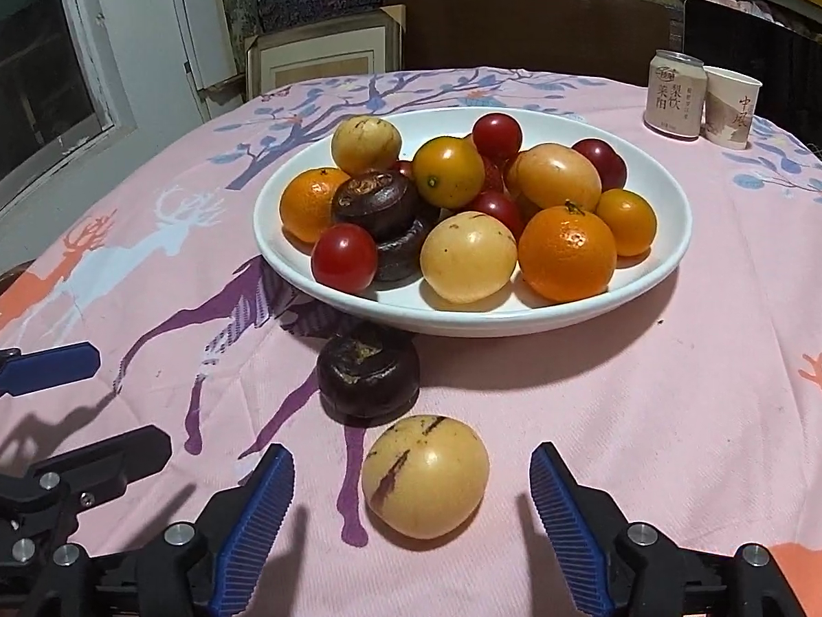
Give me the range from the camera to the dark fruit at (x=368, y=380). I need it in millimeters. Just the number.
154
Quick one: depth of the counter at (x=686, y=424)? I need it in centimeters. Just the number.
14.1
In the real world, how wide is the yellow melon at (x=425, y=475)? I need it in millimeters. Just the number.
38
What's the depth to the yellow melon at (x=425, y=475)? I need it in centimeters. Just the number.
11.7
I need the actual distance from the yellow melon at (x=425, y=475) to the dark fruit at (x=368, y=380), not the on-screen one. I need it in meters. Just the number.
0.049
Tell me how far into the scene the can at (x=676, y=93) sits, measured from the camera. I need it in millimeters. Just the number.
311
